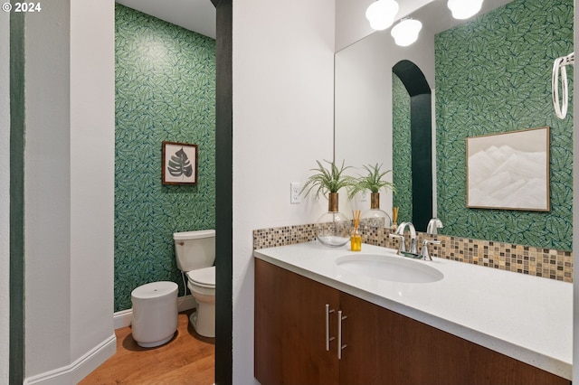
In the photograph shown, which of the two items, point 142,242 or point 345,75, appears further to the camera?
point 142,242

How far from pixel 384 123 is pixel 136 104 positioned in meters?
2.09

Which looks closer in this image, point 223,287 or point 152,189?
point 223,287

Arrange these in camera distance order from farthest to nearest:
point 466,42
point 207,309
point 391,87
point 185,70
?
1. point 185,70
2. point 207,309
3. point 391,87
4. point 466,42

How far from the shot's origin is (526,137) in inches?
40.6

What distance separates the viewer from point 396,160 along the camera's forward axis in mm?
1529

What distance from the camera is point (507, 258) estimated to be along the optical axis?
1094 mm

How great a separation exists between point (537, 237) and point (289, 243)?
1.08 meters

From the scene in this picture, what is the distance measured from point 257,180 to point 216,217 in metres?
0.30

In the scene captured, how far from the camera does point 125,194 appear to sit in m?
2.32

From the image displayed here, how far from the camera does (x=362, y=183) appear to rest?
5.38ft

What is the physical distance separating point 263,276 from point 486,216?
3.42 feet

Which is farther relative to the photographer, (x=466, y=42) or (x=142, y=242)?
(x=142, y=242)

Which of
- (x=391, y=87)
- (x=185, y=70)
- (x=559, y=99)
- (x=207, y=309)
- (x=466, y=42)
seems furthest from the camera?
(x=185, y=70)

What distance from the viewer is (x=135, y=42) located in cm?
235

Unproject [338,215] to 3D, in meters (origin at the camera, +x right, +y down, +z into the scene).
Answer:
(0.29, 0.14, 1.60)

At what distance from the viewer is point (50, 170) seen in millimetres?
1520

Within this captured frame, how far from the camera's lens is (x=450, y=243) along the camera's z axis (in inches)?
49.8

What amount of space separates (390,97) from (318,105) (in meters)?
0.42

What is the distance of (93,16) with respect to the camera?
1.75 metres

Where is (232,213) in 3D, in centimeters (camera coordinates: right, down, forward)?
(-29, 11, 134)

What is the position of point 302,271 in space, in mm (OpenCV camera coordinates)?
(54, 327, 1114)

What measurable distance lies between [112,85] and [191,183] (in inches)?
41.4
